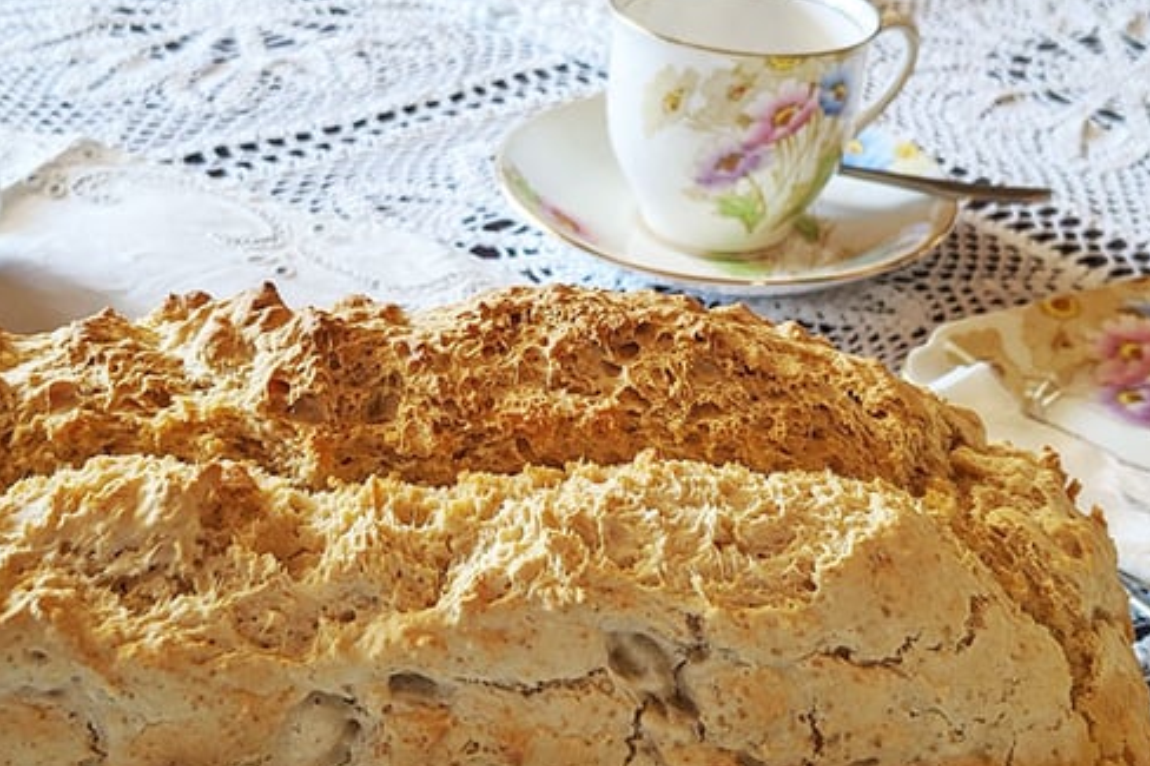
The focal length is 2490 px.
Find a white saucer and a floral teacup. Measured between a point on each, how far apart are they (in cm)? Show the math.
White saucer: pixel (613, 232), depth ≈ 72.2 cm
Floral teacup: pixel (738, 97), depth ≈ 68.8 cm
Gap across the image ≈ 4.7 cm
Depth gap = 72.2 - 68.8 = 3.4 cm
Distance = √(gap across the image² + depth gap²) = √(4.7² + 3.4²) = 5.8 cm
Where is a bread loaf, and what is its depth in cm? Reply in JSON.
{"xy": [357, 665], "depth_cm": 45.9}
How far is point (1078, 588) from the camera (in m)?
0.50
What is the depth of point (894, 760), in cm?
47.7
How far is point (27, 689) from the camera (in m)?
0.46
